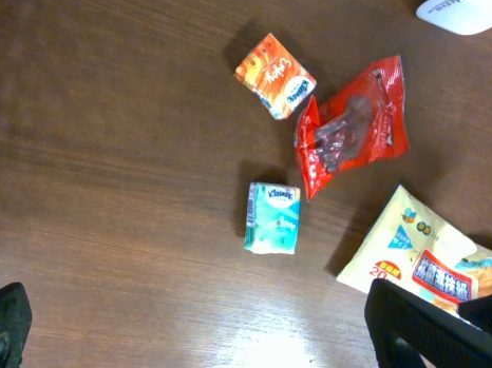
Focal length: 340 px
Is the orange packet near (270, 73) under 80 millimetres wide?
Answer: yes
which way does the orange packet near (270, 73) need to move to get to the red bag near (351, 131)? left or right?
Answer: right
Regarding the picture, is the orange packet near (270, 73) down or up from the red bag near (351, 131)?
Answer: up
